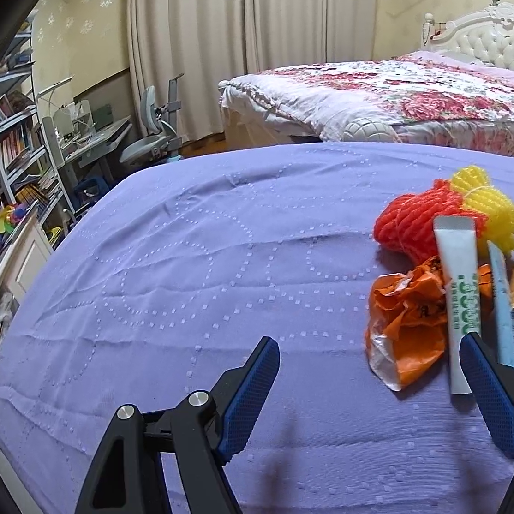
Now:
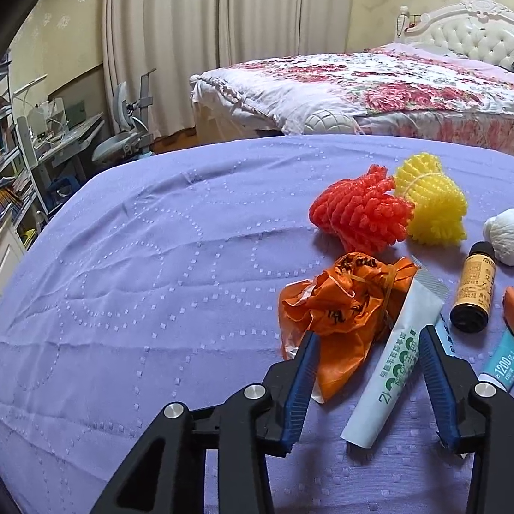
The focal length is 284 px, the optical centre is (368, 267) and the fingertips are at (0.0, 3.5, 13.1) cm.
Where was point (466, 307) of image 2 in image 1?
out of view
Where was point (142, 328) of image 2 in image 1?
[193, 327]
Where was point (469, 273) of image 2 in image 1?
out of view
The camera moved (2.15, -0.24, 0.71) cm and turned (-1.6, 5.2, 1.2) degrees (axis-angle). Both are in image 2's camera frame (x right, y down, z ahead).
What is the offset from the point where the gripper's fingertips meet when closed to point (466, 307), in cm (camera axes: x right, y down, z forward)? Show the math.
Match in image 1: out of view, so can't triangulate
Estimated depth ≈ 15.3 cm
Right of the camera ≈ 5.5 cm
Down from the camera ≈ 2.3 cm
Offset = (right, down, depth) - fingertips = (5.5, 2.3, 15.3) - (0.0, 3.5, 13.1) = (5.5, -1.2, 2.2) cm
Between the fingers? no
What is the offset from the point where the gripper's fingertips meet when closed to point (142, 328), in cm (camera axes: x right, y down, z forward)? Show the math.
Match in image 1: (193, 327)
Lens distortion: too large to triangulate
Estimated depth ≈ 14.2 cm
Right of the camera ≈ -15.2 cm
Down from the camera ≈ 4.1 cm
Offset = (right, down, depth) - fingertips = (-15.2, 4.1, 14.2) - (0.0, 3.5, 13.1) = (-15.2, 0.6, 1.1) cm
Between the fingers? no
